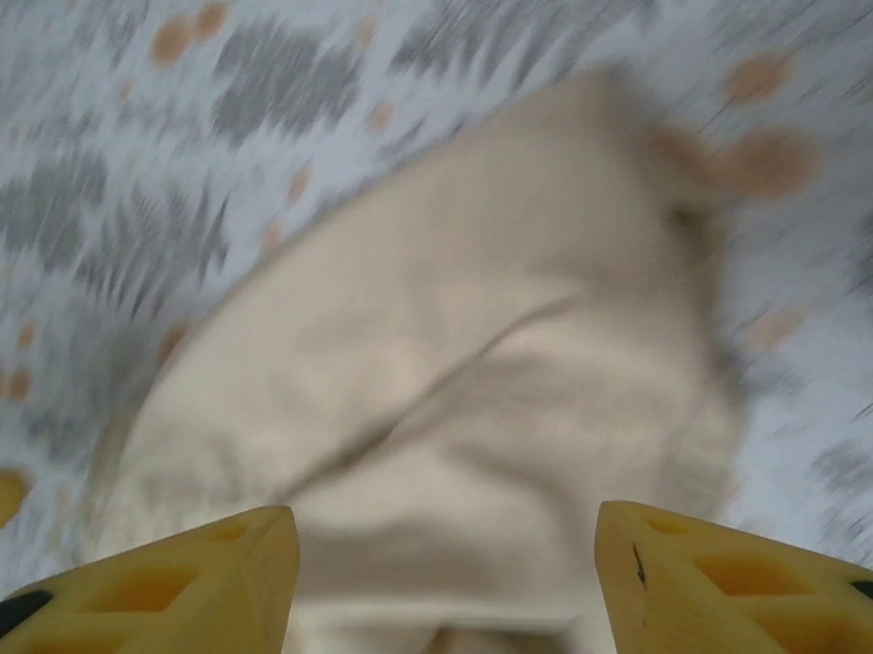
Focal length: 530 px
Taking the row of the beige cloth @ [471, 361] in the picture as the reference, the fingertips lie below it.
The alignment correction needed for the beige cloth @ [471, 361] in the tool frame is 0.5 in to the right and 1.6 in down.
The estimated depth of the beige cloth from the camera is 9.1 in.
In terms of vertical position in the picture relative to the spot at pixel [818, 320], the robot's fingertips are further down.
